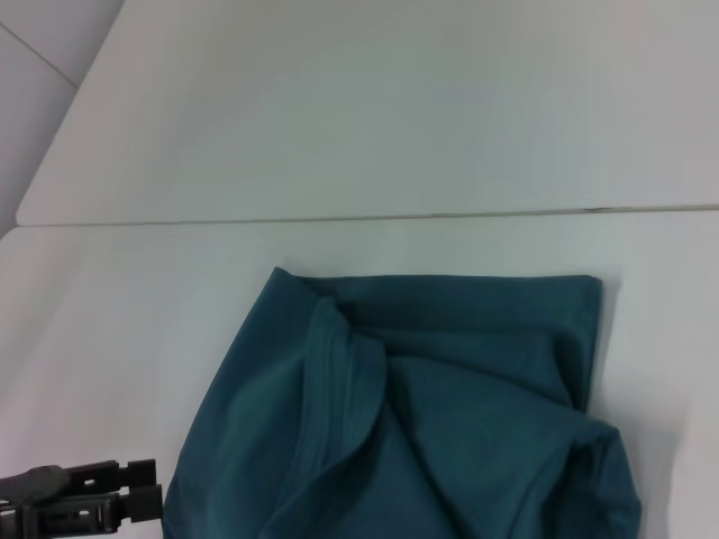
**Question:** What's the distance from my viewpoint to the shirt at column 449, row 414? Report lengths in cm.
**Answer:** 37.6 cm

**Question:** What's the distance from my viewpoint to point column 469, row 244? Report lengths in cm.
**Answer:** 46.0 cm

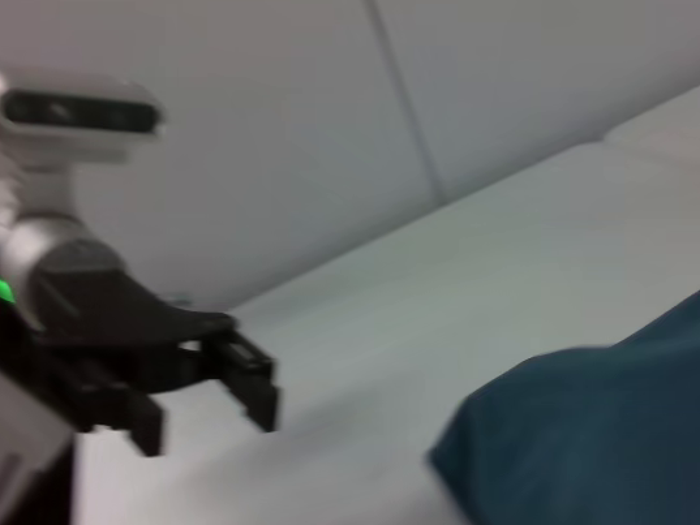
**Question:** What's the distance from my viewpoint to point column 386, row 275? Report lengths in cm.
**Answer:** 75.5 cm

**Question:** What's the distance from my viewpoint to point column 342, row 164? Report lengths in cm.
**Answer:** 83.3 cm

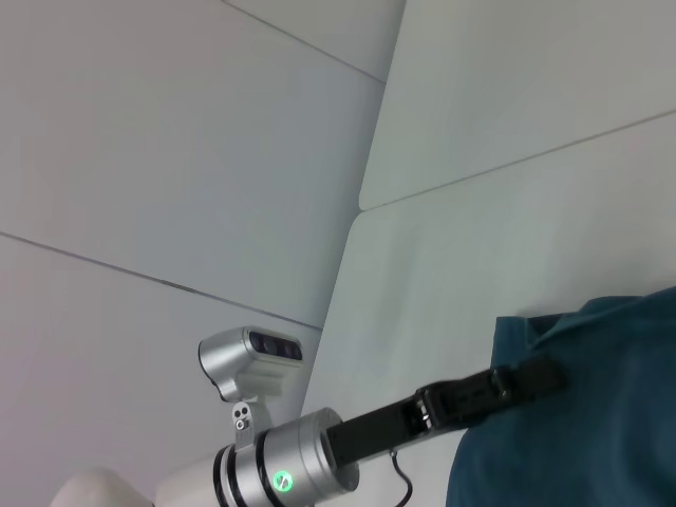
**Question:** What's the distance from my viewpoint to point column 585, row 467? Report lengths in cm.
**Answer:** 40.9 cm

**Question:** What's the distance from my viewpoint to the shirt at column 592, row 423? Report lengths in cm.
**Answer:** 41.5 cm

